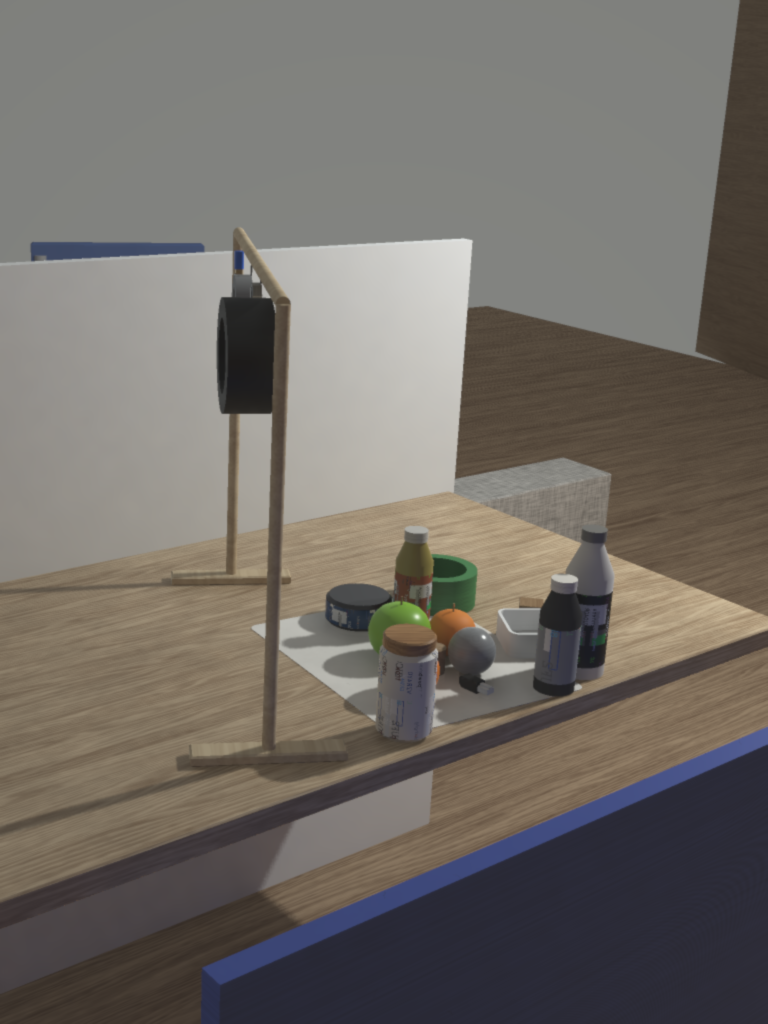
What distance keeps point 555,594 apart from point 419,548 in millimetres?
213

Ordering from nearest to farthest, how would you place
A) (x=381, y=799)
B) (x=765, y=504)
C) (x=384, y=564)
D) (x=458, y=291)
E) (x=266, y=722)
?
1. (x=266, y=722)
2. (x=384, y=564)
3. (x=458, y=291)
4. (x=381, y=799)
5. (x=765, y=504)

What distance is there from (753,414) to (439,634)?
434.9cm

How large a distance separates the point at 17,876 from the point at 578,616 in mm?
685

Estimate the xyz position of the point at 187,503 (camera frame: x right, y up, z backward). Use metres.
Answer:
(-0.282, 0.012, -2.007)

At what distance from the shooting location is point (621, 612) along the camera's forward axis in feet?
6.132

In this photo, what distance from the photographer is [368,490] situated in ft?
7.307

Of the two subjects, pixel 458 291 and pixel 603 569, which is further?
pixel 458 291

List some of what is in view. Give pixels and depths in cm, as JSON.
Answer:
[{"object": "bottle", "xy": [558, 638], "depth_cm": 158.6}]

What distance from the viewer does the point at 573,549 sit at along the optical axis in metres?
2.100

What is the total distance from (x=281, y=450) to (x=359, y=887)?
1.229 meters

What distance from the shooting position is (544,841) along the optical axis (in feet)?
3.304

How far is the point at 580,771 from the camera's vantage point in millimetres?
2769

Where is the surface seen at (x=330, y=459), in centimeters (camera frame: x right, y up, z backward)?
(-8.2, 8.1, -215.8)

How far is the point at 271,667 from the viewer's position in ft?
4.577

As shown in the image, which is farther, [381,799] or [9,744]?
[381,799]

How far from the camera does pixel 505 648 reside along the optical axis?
172.0 centimetres

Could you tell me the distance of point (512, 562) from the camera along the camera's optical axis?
2.031 meters
